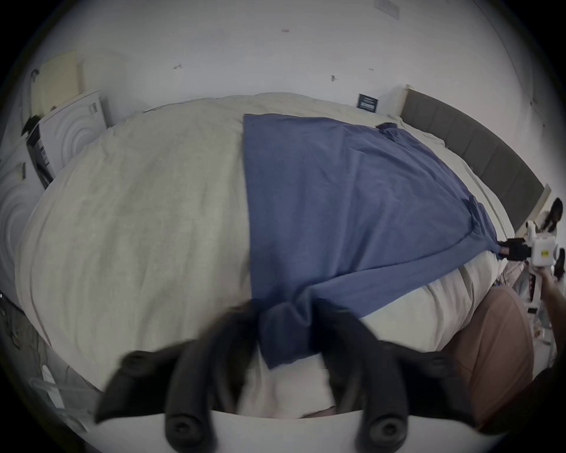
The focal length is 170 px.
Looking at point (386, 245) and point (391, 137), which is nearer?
point (386, 245)

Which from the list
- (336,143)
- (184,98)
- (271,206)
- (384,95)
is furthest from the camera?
(384,95)

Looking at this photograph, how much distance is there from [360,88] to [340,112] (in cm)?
62.4

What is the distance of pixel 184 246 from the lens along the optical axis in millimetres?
133

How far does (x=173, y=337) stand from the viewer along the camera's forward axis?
87 mm

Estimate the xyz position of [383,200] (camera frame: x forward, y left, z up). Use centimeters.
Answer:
(19.7, -13.4, 3.6)

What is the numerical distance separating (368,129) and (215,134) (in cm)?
42.6

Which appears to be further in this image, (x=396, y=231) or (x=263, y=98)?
(x=263, y=98)

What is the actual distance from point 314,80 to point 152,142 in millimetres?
1019

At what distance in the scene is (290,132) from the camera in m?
0.30

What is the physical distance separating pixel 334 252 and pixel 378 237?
5.8 cm

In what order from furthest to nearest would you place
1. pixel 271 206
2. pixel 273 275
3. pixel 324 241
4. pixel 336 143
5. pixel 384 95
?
pixel 384 95 → pixel 336 143 → pixel 271 206 → pixel 324 241 → pixel 273 275

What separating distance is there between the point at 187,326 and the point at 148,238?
0.315 ft

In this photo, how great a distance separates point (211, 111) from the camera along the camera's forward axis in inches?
16.50

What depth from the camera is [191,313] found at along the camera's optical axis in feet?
0.33

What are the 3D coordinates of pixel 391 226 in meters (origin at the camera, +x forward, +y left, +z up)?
(0.172, -0.126, 0.000)

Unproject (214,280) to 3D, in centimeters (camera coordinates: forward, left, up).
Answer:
(11.9, 5.3, -4.2)

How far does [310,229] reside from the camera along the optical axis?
0.519ft

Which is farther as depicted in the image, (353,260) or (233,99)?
(233,99)

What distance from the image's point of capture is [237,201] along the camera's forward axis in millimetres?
173

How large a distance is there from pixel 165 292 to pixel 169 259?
1.18 inches

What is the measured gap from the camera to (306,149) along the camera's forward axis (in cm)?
25.5

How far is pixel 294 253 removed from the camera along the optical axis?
0.14 m
